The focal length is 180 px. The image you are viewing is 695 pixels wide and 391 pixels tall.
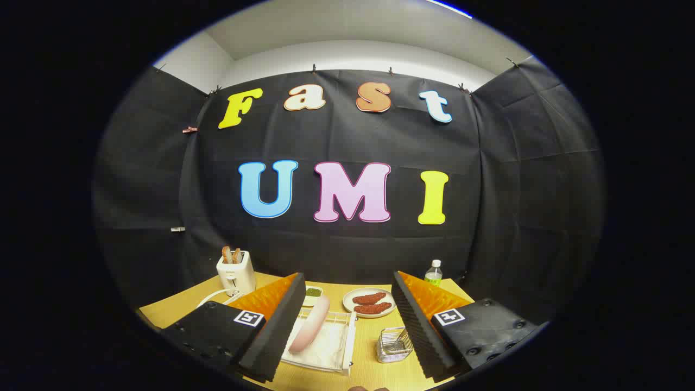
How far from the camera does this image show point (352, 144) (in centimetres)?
81.1

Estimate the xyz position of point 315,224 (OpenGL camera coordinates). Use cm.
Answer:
(-16.7, -11.2, -79.9)

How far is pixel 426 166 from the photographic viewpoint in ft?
2.72

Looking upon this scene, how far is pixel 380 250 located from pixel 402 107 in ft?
2.89

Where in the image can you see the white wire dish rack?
[326, 347]

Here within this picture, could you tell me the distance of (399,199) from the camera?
0.82m

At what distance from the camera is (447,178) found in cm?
83.4

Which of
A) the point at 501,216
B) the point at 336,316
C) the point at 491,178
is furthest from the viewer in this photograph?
the point at 491,178

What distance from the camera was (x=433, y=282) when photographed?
48.8cm

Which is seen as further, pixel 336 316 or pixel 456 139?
pixel 456 139

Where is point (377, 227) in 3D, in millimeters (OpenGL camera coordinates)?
(120, -134, -814)

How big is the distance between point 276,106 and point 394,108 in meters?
0.66

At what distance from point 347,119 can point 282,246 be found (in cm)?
79.1

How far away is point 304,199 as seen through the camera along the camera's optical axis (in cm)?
79.6

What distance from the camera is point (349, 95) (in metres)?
0.81

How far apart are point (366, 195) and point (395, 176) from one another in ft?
0.58

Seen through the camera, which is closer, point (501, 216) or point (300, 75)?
point (501, 216)

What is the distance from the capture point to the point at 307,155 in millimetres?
799
